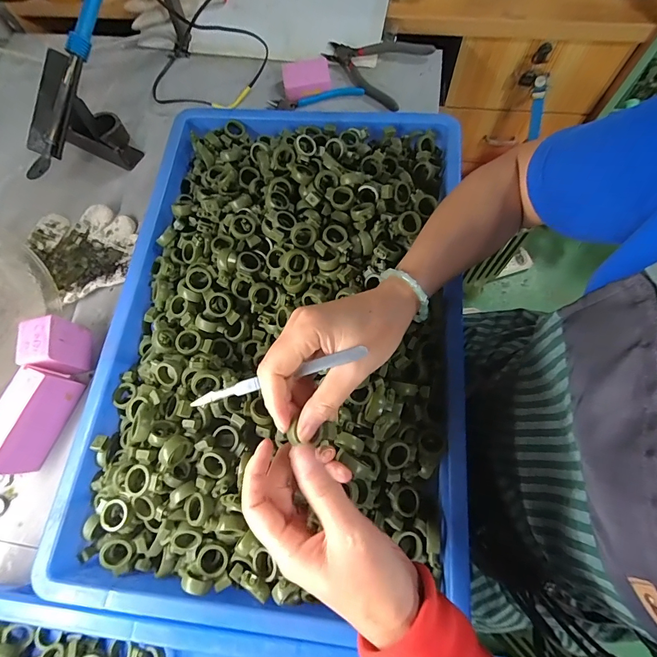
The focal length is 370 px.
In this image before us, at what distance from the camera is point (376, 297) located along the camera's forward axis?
0.280m

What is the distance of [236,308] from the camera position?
40.6 cm

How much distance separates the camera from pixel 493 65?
2.299 ft

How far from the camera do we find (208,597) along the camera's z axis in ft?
1.041

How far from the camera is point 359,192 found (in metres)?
0.410

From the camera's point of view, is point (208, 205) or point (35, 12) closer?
point (208, 205)

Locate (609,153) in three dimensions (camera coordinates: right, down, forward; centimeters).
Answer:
(21.3, -13.3, 27.3)

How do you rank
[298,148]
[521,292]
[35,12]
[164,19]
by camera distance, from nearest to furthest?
1. [298,148]
2. [164,19]
3. [35,12]
4. [521,292]

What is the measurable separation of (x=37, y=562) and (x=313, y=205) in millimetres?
428

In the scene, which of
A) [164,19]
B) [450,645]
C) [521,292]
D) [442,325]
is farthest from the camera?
[521,292]

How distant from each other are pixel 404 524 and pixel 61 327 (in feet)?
1.411

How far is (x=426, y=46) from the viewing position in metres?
0.597

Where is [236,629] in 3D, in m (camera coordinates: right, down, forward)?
(-0.075, 0.246, 0.306)

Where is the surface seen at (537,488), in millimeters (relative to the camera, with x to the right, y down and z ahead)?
(197, 150, 347)

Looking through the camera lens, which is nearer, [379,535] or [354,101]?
[379,535]

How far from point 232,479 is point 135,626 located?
0.133 metres

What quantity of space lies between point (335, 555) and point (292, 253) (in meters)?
0.269

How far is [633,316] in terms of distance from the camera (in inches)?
9.03

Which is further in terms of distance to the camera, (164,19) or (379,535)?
(164,19)

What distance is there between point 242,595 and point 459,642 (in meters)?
0.181

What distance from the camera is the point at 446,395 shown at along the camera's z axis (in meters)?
0.368

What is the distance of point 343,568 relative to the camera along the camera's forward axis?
8.95 inches

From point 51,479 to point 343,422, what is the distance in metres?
0.368
